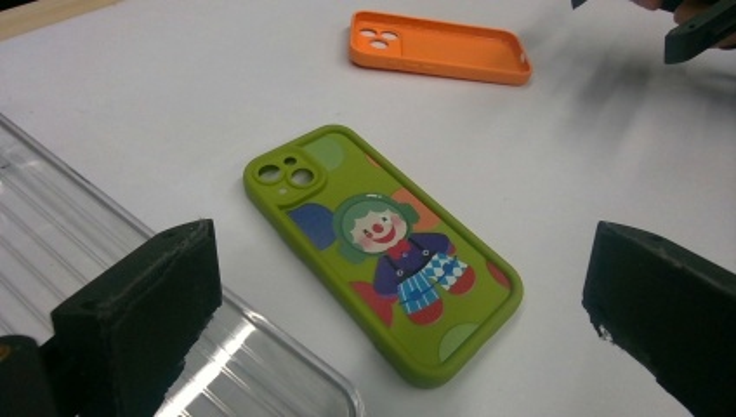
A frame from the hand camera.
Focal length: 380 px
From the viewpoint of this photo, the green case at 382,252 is 7 in away.
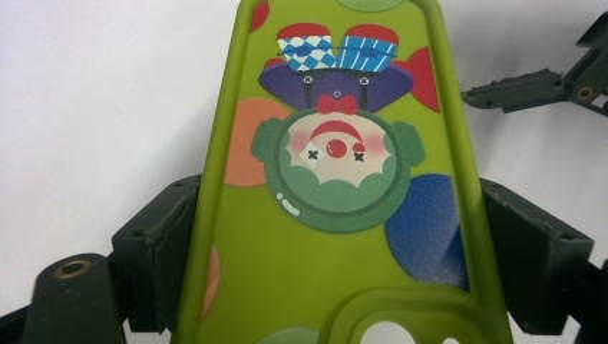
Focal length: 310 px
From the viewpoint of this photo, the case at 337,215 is 3 in away.
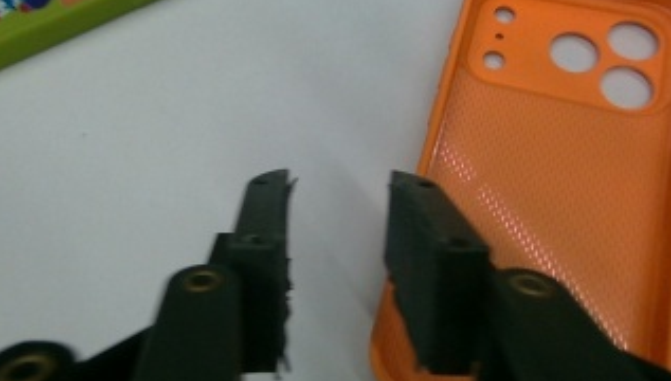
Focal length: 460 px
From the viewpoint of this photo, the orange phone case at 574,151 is 6 in away.
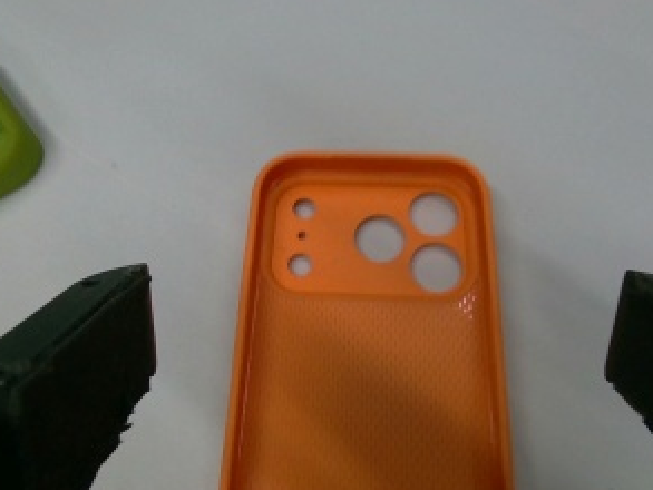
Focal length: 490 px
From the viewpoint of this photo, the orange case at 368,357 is 6 in away.
